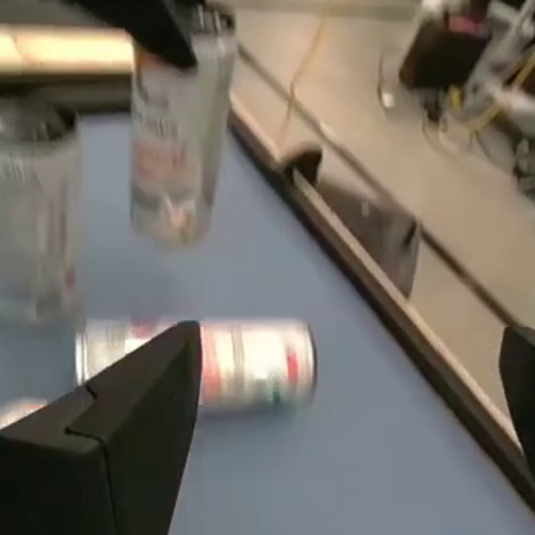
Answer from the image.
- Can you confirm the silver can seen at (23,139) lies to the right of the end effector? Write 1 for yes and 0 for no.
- 0
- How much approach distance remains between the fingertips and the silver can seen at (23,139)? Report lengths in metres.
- About 0.188 metres.
